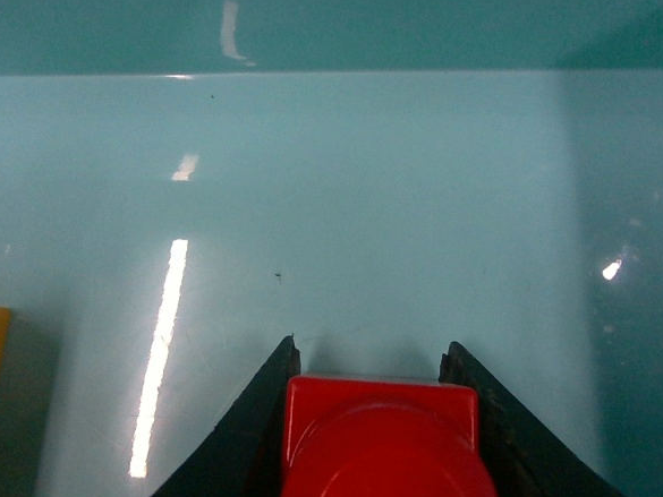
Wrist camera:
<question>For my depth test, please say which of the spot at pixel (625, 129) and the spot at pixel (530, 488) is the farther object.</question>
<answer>The spot at pixel (625, 129).</answer>
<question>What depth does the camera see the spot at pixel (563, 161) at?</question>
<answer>12.0 cm.</answer>
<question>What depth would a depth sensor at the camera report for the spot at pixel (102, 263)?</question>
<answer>12.2 cm.</answer>
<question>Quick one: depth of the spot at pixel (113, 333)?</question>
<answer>11.6 cm.</answer>
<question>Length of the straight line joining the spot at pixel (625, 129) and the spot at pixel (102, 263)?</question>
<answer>14.5 cm.</answer>
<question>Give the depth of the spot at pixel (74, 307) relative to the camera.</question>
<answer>11.9 cm.</answer>
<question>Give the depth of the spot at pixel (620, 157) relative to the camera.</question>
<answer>11.9 cm.</answer>
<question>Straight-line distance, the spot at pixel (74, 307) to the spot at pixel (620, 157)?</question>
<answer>14.9 cm.</answer>
